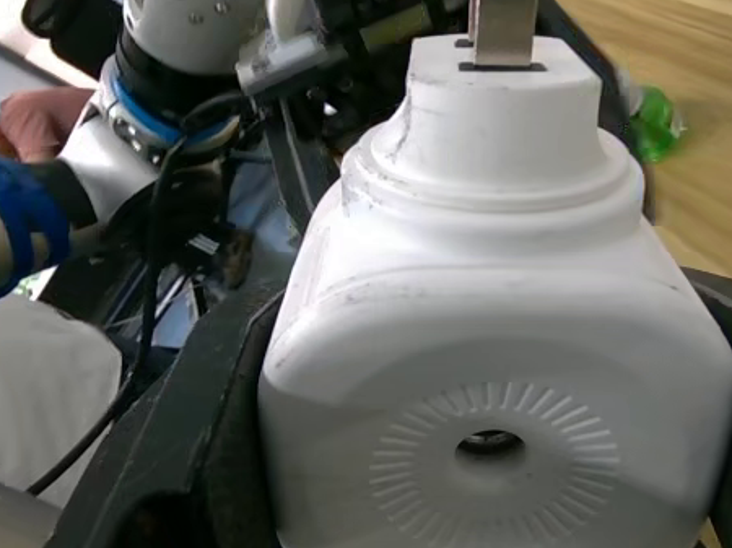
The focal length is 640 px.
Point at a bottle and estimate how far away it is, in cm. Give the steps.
Location: (498, 389)
Opposite edges: (275, 326), (716, 326)
Apparent size = 716 - 275 = 441 px
Physical size ≈ 4.9 cm
Distance = focal length · physical size / apparent size = 640 · 4.9 / 441 = 7.1 cm
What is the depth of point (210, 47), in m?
0.259
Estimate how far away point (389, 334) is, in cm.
6.5
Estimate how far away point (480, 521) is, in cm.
8.1
